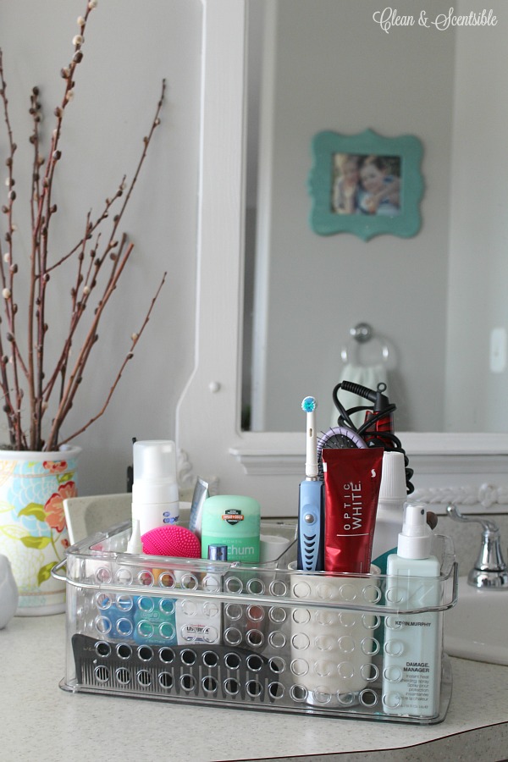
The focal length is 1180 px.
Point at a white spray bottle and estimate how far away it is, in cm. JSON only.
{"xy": [413, 628], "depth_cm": 102.5}
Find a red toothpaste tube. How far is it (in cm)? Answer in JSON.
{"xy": [350, 506], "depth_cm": 103.3}
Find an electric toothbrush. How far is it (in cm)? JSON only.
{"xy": [311, 500], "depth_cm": 105.7}
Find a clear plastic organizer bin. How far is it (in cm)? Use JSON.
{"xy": [245, 632], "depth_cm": 105.9}
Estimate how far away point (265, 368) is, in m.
1.45
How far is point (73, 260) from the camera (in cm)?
144.5
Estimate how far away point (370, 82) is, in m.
1.45
